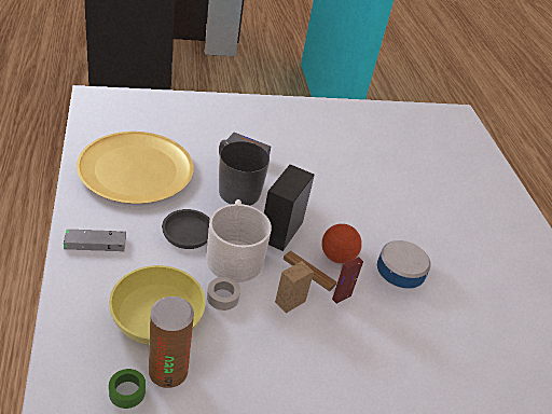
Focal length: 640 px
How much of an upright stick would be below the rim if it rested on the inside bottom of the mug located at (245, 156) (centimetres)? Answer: 8.1 cm
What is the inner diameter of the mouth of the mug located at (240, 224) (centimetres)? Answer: 8.9 cm
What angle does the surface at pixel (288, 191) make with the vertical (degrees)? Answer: 90 deg
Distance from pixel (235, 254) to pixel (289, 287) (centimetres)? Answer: 9.6 cm
